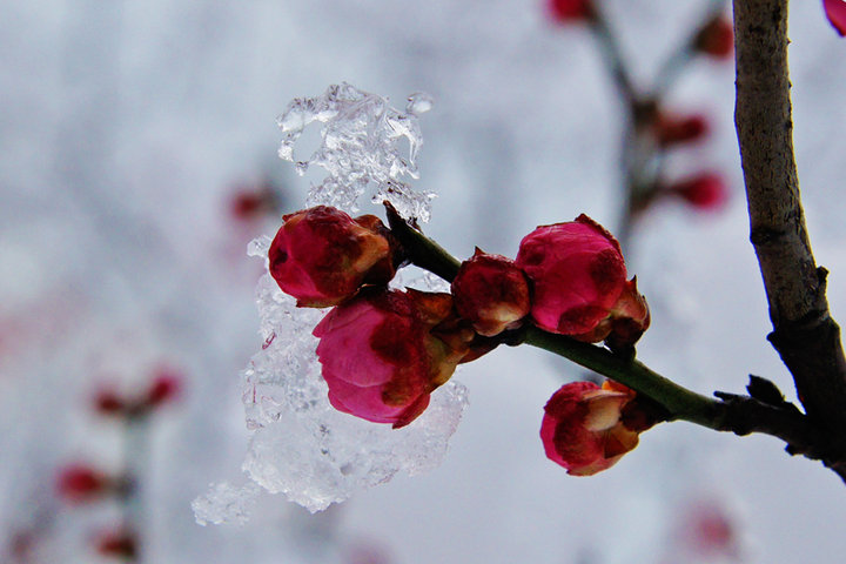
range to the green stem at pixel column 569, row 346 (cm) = 7
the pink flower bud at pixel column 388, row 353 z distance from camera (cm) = 7
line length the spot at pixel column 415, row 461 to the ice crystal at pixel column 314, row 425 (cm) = 1
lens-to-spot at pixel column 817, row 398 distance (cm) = 8
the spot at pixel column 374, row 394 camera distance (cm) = 7
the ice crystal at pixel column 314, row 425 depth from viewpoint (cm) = 8
